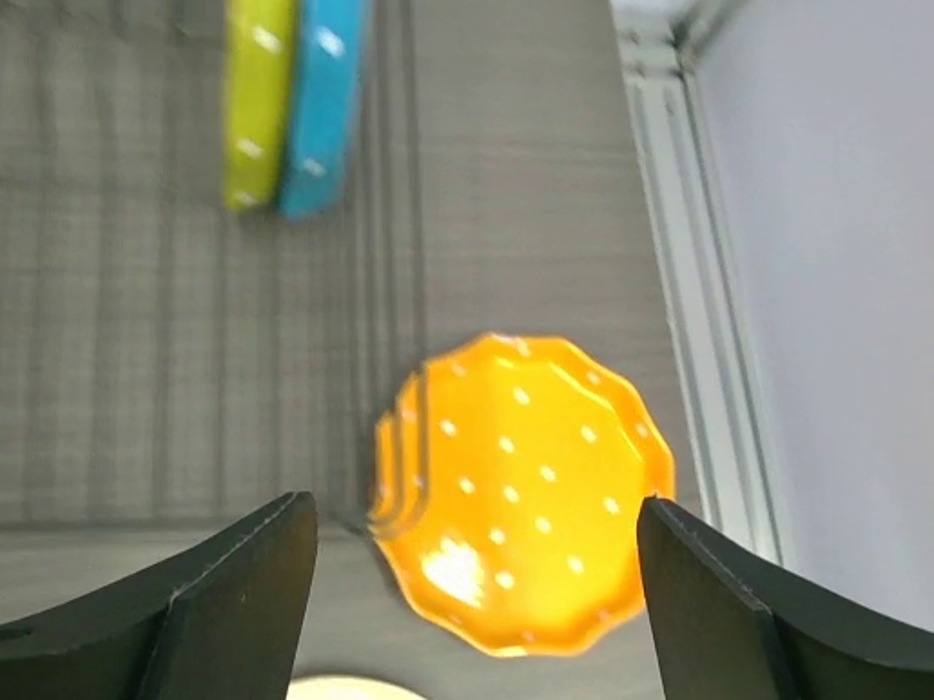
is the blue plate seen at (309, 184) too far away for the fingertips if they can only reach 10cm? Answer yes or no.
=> Yes.
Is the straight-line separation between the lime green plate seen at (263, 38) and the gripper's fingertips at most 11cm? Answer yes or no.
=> No.
